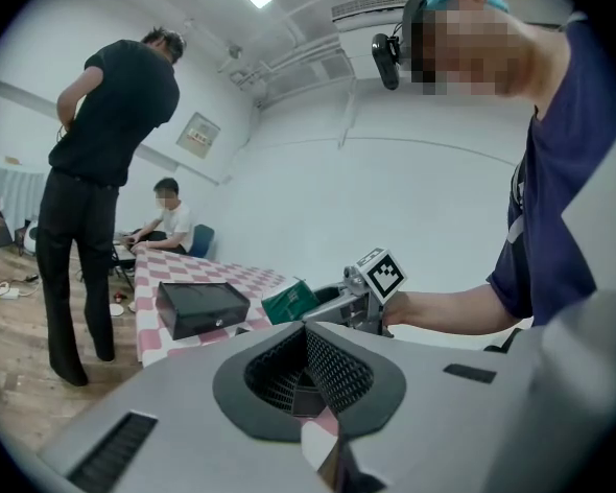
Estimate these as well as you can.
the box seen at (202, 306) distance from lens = 0.344 metres
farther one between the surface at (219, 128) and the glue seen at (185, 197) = not found
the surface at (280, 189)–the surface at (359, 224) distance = 0.896 metres
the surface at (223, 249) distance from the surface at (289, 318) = 1.920 metres
